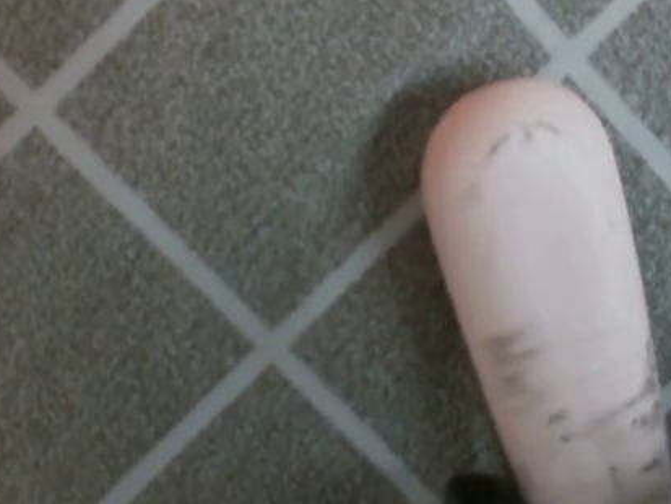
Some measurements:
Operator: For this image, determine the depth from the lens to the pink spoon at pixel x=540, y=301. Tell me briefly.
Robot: About 10.9 centimetres from the camera.
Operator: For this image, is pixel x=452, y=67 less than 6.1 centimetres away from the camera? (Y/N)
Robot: N
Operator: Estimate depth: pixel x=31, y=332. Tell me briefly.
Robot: 11.9 centimetres.
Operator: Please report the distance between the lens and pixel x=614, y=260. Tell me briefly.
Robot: Roughly 11.0 centimetres from the viewpoint.
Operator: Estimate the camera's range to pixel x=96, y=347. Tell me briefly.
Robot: Pixel x=96, y=347 sits about 12.1 centimetres away.
